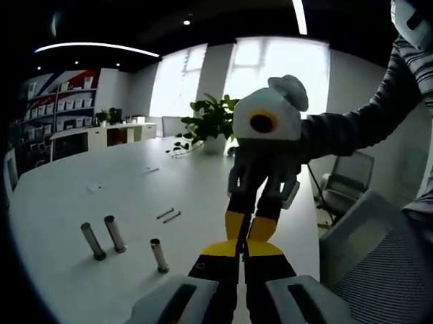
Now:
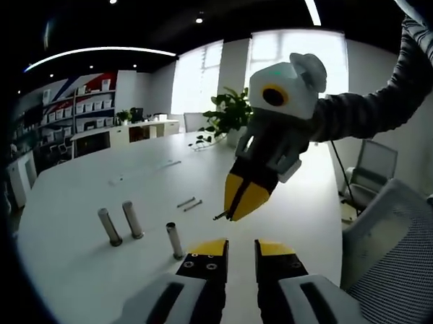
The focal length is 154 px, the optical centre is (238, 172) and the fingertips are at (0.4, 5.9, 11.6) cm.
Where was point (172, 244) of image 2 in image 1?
[156, 258]
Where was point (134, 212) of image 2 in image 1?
[117, 226]
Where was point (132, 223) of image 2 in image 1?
[115, 237]
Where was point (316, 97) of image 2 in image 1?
[299, 118]
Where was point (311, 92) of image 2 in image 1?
[296, 114]
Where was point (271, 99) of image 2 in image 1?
[259, 126]
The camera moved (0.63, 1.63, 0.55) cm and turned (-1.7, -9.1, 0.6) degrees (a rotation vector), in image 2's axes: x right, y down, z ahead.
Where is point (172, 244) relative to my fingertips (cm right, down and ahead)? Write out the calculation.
In image 1: (156, 258)
Lens distortion: too large to triangulate
Estimated depth ≈ 17.7 cm
Right of the camera ≈ -8.8 cm
Down from the camera ≈ 9.7 cm
Offset = (right, down, depth) - fingertips = (-8.8, 9.7, 17.7) - (0.4, 5.9, 11.6) = (-9.2, 3.8, 6.1) cm
Is that point where the fingertips would close? no
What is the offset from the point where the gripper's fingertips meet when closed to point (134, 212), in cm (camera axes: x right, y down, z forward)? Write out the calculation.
In image 1: (117, 226)
Lens distortion: too large to triangulate
Estimated depth ≈ 19.8 cm
Right of the camera ≈ -16.5 cm
Down from the camera ≈ 6.3 cm
Offset = (right, down, depth) - fingertips = (-16.5, 6.3, 19.8) - (0.4, 5.9, 11.6) = (-16.9, 0.4, 8.2) cm
Is that point where the fingertips would close? no
